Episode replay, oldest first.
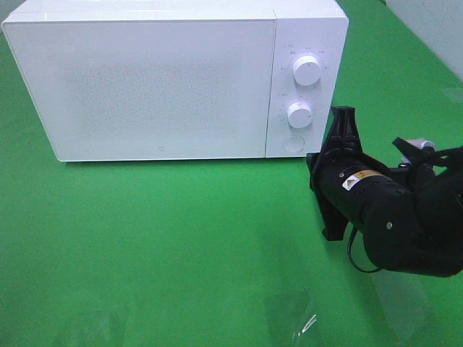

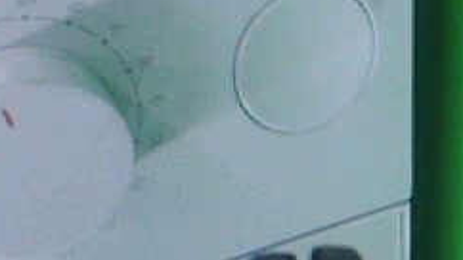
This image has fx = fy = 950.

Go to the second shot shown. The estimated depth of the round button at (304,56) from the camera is 0.21m.
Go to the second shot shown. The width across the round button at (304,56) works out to 0.04m.
